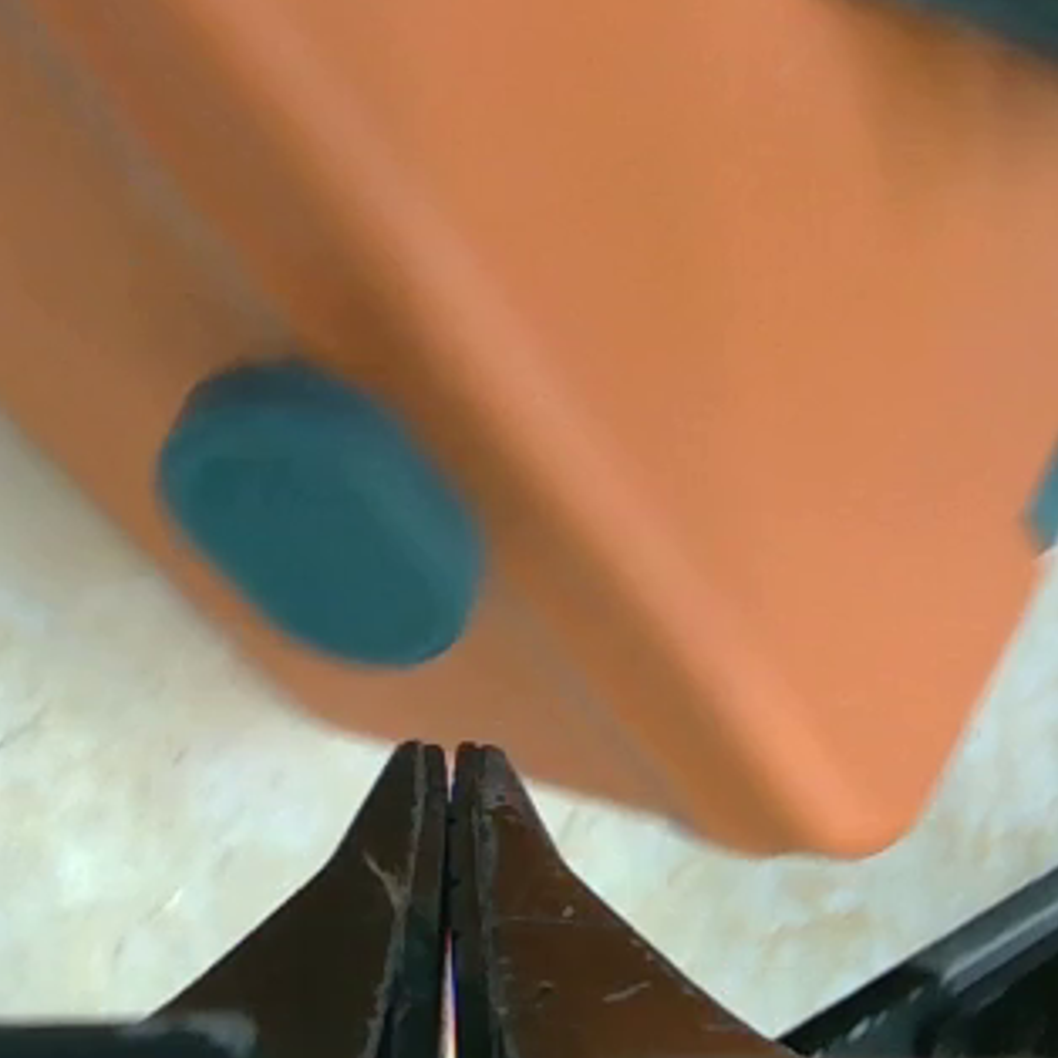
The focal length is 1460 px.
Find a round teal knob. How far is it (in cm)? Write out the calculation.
Location: (321, 510)
Endpoints: (201, 384), (451, 644)
Size in pixels = sqrt((451 - 201)^2 + (644 - 384)^2) = 361 px
Real size ≈ 4.8 cm
Distance = focal length * real size / size in pixels = 1460 * 4.8 / 361 = 19.4 cm
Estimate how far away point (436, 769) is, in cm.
13.3
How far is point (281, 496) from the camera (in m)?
0.18
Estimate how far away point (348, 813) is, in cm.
34.9
